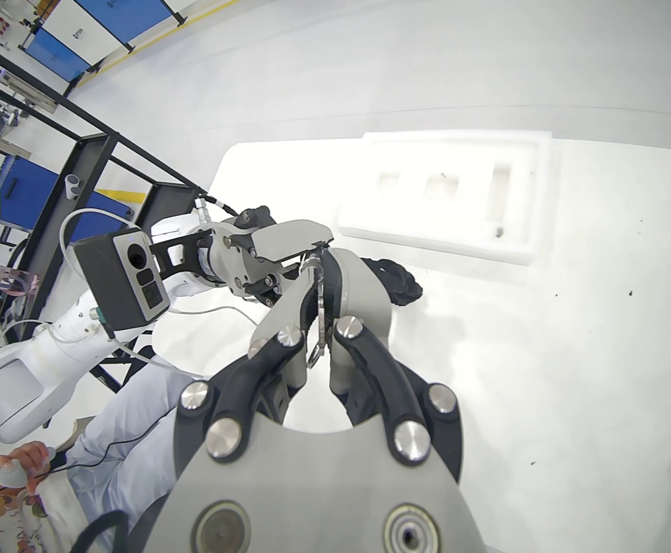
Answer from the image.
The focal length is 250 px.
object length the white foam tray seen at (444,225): 30.0 cm
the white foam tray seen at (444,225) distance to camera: 39.1 cm
